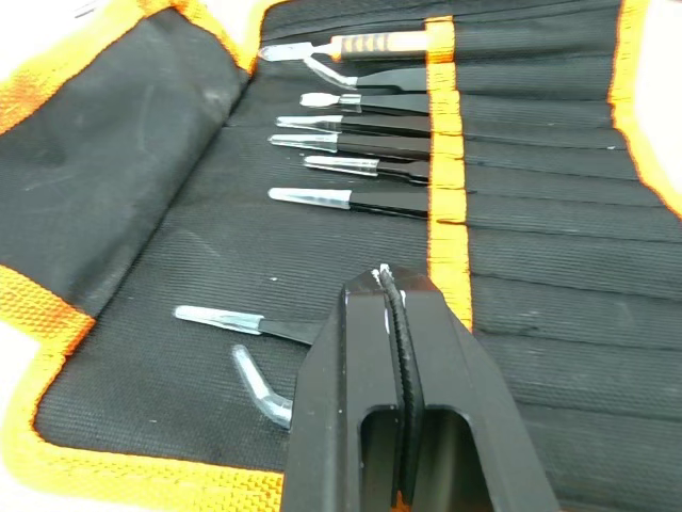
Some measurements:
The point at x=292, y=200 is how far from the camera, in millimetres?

135 mm

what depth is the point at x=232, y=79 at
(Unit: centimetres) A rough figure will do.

18 cm

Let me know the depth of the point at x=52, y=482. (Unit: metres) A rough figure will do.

0.08 m

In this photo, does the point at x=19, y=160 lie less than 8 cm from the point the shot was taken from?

no

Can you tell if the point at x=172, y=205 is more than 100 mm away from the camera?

yes

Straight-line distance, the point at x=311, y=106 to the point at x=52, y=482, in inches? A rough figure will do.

6 in

